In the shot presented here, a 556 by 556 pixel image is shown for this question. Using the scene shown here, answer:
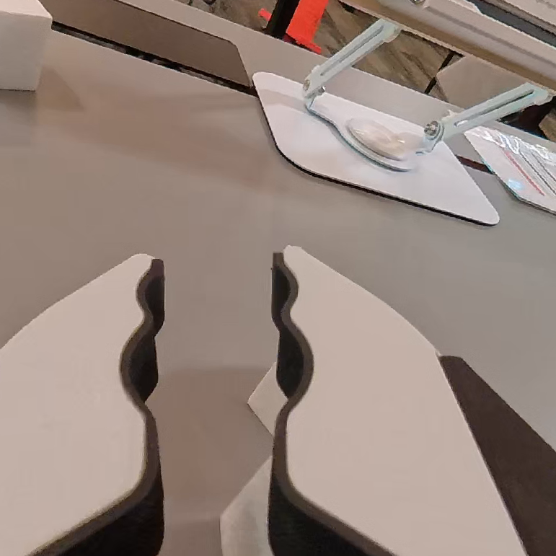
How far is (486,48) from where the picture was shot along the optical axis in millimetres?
400

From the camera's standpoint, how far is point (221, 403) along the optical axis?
0.250m

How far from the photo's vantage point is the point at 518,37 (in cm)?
39.1

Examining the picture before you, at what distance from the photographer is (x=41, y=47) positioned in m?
0.345

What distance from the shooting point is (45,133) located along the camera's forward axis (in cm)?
33.7

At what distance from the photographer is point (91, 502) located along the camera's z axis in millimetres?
67

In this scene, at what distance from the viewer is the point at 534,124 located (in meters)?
2.693

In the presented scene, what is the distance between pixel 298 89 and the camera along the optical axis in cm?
56.4
